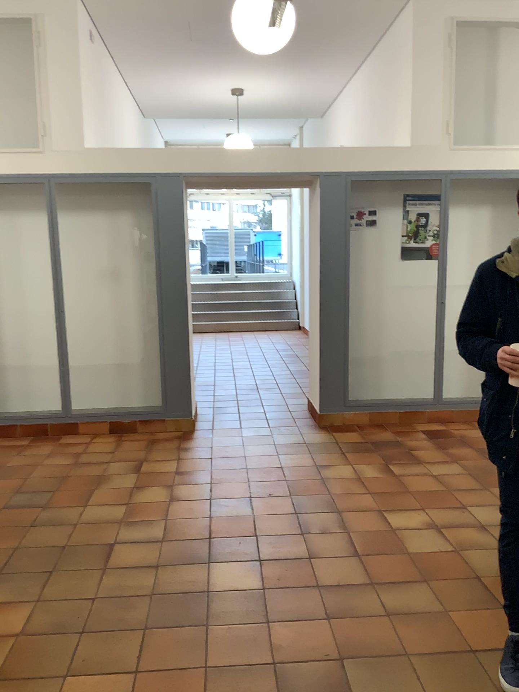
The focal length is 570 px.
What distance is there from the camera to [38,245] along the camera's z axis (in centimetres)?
479

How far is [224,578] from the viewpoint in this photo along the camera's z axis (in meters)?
2.69

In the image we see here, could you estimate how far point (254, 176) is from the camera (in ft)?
16.1

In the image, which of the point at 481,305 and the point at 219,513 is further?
the point at 219,513

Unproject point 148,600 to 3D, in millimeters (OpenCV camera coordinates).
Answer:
(-481, 1148, 2521)

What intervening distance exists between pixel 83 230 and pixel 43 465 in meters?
1.97

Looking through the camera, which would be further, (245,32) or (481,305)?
(245,32)

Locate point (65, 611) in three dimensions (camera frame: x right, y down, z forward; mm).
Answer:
(-826, 1163, 2453)

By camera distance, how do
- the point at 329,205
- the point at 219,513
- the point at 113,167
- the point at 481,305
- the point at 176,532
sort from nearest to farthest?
the point at 481,305, the point at 176,532, the point at 219,513, the point at 113,167, the point at 329,205

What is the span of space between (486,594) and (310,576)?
78cm

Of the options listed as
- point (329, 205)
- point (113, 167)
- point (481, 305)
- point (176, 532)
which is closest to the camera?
point (481, 305)

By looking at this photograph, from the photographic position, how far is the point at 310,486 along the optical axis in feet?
12.3

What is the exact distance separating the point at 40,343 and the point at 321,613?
3513 millimetres

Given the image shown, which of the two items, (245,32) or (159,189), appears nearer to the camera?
(245,32)

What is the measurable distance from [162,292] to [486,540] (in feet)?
10.2

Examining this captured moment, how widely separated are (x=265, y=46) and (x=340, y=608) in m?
2.99

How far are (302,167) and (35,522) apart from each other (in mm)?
3356

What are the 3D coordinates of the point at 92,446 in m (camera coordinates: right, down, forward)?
(-1.33, 0.86, 4.59)

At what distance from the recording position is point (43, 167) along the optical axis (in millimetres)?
4570

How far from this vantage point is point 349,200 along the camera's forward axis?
4926 mm

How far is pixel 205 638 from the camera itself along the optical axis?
2.27 m

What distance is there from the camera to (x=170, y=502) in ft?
11.6

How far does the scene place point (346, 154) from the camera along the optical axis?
16.0 ft
